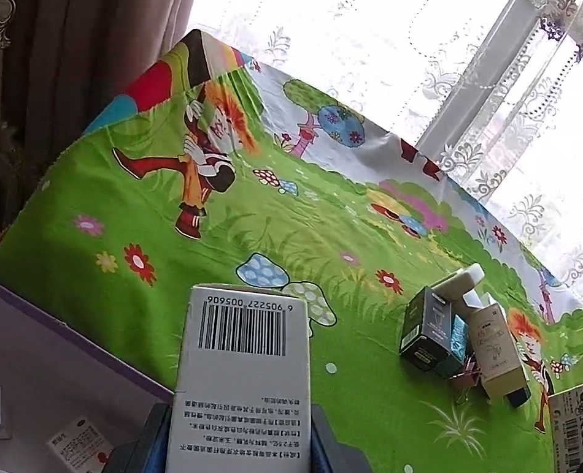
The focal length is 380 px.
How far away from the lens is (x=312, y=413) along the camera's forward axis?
0.329 feet

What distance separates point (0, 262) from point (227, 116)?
0.342 metres

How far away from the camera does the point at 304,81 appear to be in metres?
0.739

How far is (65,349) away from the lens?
0.728 feet

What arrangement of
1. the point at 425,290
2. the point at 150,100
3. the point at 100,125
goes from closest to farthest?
1. the point at 100,125
2. the point at 150,100
3. the point at 425,290

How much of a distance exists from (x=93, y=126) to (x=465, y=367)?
0.434 meters

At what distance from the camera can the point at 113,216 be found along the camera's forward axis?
276 mm

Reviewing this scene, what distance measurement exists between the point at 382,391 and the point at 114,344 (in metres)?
0.229

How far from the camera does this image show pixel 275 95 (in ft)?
2.137

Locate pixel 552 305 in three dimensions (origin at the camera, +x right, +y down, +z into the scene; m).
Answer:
(0.573, 0.112, 0.672)

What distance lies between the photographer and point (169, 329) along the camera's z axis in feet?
0.838

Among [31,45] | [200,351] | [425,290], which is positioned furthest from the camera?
[31,45]

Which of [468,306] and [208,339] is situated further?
[468,306]

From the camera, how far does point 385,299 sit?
0.409 metres

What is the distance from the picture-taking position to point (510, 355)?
1.157ft

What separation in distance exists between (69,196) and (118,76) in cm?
39.3

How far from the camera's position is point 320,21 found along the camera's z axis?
0.666 meters

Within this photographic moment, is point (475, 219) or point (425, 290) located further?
point (475, 219)

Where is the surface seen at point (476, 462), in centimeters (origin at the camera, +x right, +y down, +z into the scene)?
(19.8, 21.2, 29.9)

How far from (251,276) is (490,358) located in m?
0.281

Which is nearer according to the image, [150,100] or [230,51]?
[150,100]

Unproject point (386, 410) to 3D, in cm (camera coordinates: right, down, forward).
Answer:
(8.7, 14.6, 29.5)

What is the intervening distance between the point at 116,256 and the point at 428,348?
289mm
